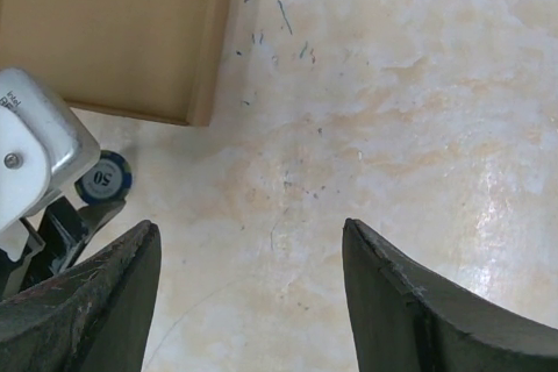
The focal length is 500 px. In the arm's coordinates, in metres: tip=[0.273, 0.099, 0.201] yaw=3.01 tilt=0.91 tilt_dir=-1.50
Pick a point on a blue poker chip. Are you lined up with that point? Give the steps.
Blue poker chip: at (105, 183)
Where the gripper would land, going straight down: (324, 196)
Error right in the picture ~ -0.145 m
Error up in the picture ~ 0.007 m
Picture right, in the arm's axes = (cos(yaw), sin(yaw)) = (cos(3.01), sin(3.01)) = (-0.991, 0.131)
Picture up, in the arm's axes = (-sin(yaw), cos(yaw)) = (-0.131, -0.991)
Move = error right * picture right + error up * picture up = -0.145 * (-0.991, 0.131) + 0.007 * (-0.131, -0.991) = (0.143, -0.026) m
New position = tip + move = (0.273, 0.099) + (0.143, -0.026) = (0.416, 0.073) m
Distance to move = sqrt(0.143**2 + (-0.026)**2) = 0.145 m
Lined up (within 0.02 m)? 0.145 >= 0.02, so no
